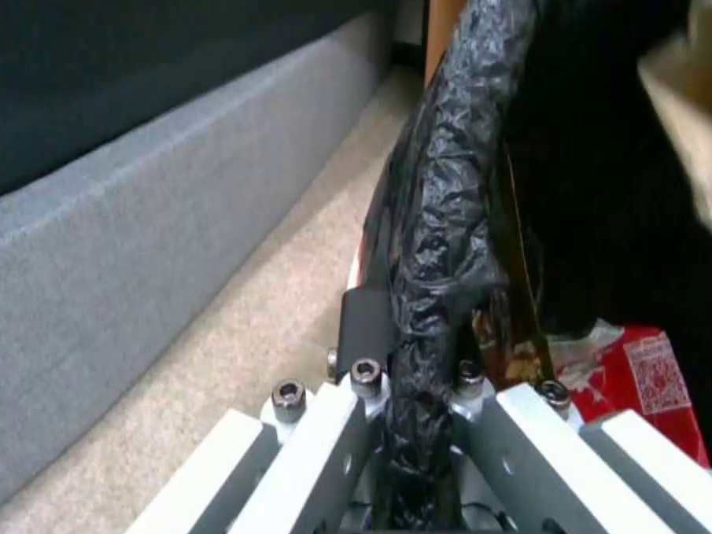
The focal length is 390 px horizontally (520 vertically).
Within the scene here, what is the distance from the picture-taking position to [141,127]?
1.276 feet

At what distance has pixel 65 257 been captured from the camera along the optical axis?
333mm

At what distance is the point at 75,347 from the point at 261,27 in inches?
13.66

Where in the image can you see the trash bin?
[453, 184]

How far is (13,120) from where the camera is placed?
0.981ft

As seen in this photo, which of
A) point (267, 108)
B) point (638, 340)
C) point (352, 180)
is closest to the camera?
point (638, 340)

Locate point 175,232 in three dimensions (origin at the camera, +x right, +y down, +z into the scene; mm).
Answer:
(-200, -29, 426)

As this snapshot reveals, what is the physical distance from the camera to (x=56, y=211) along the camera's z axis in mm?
320

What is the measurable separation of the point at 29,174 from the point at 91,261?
0.227ft

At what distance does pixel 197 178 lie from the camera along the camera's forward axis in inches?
17.26

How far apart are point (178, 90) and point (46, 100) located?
0.414ft

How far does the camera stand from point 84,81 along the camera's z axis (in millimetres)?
332

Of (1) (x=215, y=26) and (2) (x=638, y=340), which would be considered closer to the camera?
(2) (x=638, y=340)

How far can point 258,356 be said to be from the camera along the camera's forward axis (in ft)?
1.458

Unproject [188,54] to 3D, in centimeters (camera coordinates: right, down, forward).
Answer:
(-17.9, -17.0, 41.2)

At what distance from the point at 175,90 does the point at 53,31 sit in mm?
121

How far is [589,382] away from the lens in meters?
0.235

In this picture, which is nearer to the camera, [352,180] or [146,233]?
[146,233]
